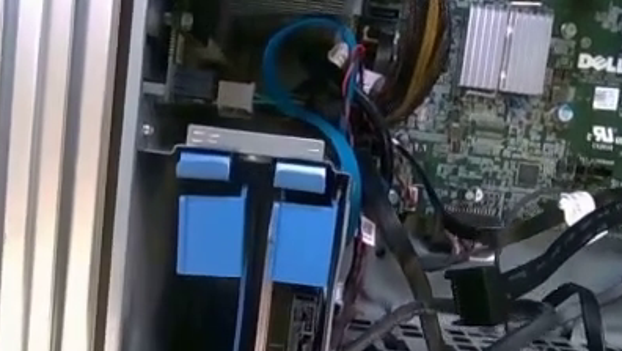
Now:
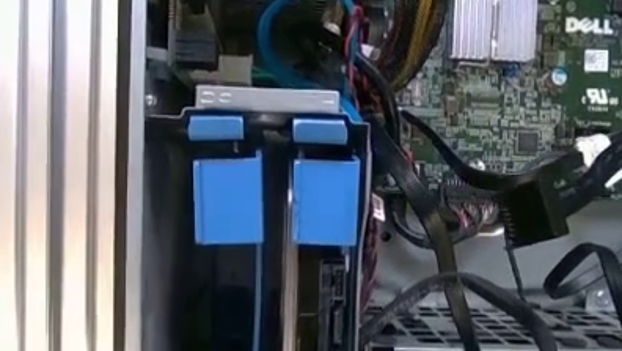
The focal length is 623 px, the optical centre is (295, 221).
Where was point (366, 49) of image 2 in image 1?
[370, 79]
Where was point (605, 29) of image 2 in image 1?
[618, 67]
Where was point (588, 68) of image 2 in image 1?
[596, 105]
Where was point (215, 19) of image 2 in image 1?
[222, 42]
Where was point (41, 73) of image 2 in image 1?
[60, 67]
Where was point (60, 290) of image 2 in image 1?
[65, 276]
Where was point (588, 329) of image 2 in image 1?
out of view
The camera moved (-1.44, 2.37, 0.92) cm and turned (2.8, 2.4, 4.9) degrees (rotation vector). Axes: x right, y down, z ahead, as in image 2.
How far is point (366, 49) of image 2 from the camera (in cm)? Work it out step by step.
Same point in image 1: (370, 79)
Lens distortion: small
Corrected for the turn = (370, 79) rotated by (-2.8, -2.4, -4.9) degrees = (332, 106)
Parallax in y = 106 − 49 = 57 px
Pixels from centre = 106 − 221 = -115 px
Depth = (focal length × move down − pixels from centre × move ahead) / parallax = (623 × 2.37 − (-115) × 0.92) / 57 = (1476.51 − (-105.8)) / 57 = 1582.31 / 57 = 27.8 cm
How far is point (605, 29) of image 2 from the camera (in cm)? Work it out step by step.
Same point in image 1: (618, 67)
Lens distortion: small
Corrected for the turn = (618, 67) rotated by (-2.8, -2.4, -4.9) degrees = (570, 77)
Parallax in y = 77 − 29 = 48 px
Pixels from centre = 77 − 221 = -144 px
Depth = (focal length × move down − pixels from centre × move ahead) / parallax = (623 × 2.37 − (-144) × 0.92) / 48 = (1476.51 − (-132.48)) / 48 = 1608.99 / 48 = 33.5 cm
